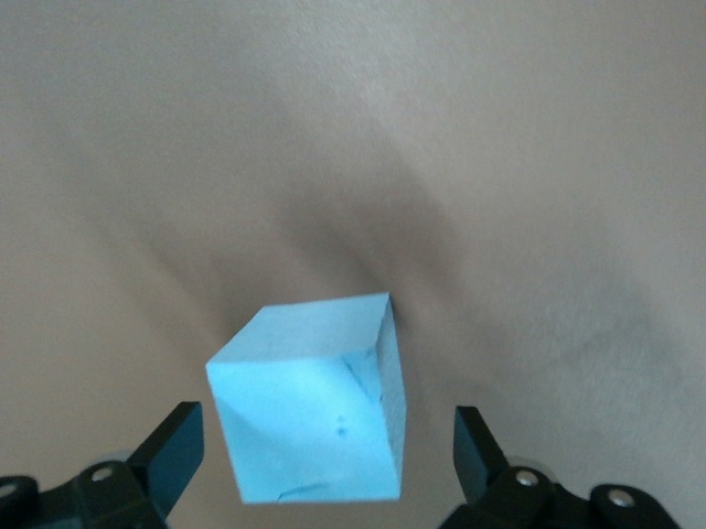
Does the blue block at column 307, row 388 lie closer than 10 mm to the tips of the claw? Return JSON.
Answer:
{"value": false}
